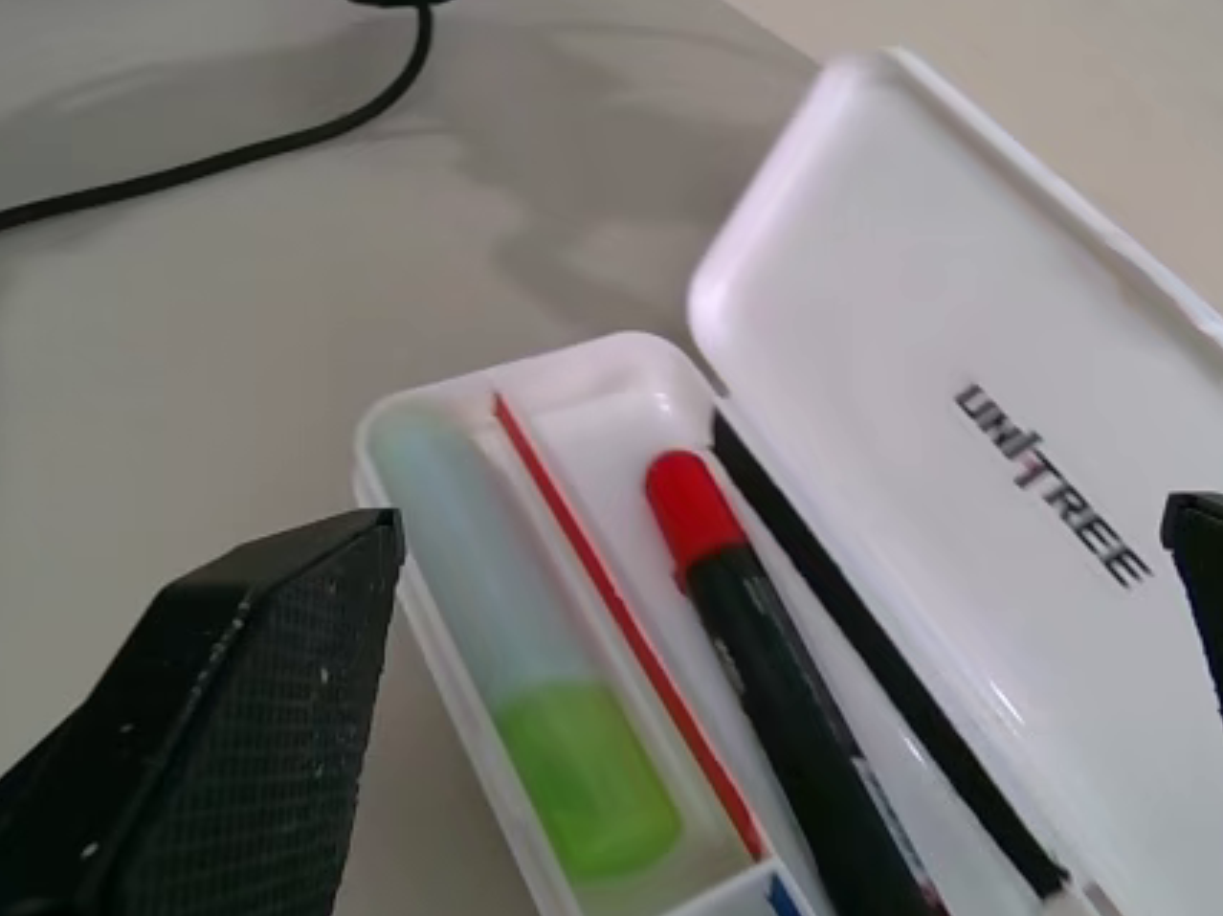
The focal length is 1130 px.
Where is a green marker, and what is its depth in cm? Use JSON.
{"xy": [604, 805], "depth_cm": 20.0}
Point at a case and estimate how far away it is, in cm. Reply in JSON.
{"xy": [974, 383], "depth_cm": 22.1}
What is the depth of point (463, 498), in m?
0.243
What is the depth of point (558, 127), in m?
0.347
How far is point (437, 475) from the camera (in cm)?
24.5
